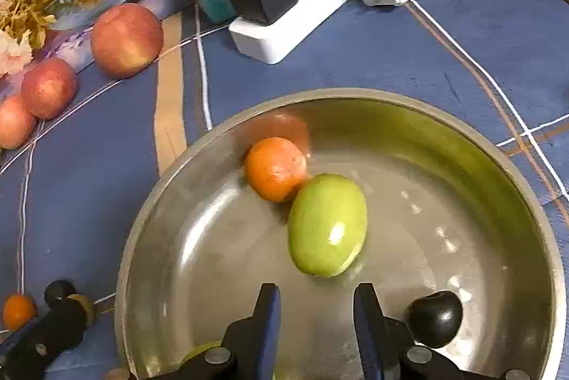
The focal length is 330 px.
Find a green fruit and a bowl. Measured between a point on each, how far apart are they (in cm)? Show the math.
Green fruit: pixel (329, 211), depth: about 15.2 cm
Bowl: pixel (457, 221), depth: about 17.1 cm
Gap in the image plane: about 7.3 cm
Depth gap = 17.1 - 15.2 = 1.9 cm
Straight-line distance = sqrt(gap in the image plane^2 + depth gap^2) = sqrt(7.3^2 + 1.9^2) = 7.5 cm
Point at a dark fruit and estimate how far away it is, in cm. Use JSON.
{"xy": [433, 316], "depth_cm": 13.9}
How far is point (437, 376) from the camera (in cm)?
6.6
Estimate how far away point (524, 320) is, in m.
0.134
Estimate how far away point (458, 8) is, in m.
0.242
